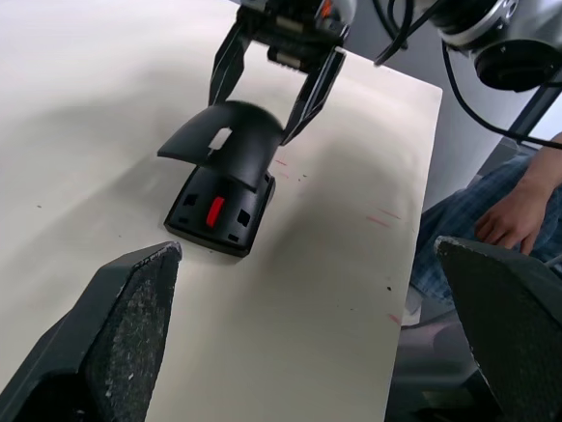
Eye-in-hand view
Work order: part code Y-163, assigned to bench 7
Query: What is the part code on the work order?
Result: Y-163
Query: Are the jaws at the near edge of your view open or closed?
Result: They are open, spread wide apart with nothing between them.
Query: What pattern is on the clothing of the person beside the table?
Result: It has a blue plaid pattern.
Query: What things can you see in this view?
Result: I can see a white table, a black object with a red part and a curved black piece over it, another robot gripper, cables, a person's hand and my own gripper jaws.
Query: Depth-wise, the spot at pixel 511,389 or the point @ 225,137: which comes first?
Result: the spot at pixel 511,389
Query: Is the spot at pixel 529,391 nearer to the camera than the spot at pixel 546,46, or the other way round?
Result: the spot at pixel 529,391
